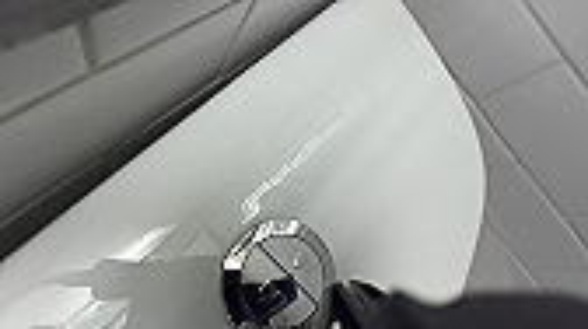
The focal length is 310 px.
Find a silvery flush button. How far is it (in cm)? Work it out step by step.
Position in the image: (278, 267)
Opposite edges: (225, 274), (334, 274)
Apparent size = 334 - 225 = 109 px
Actual size ~ 5.3 cm
Depth = focal length * actual size / apparent size = 310 * 5.3 / 109 = 15.1 cm
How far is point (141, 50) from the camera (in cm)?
10.8
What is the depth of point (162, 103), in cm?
16.4
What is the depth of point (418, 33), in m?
0.235
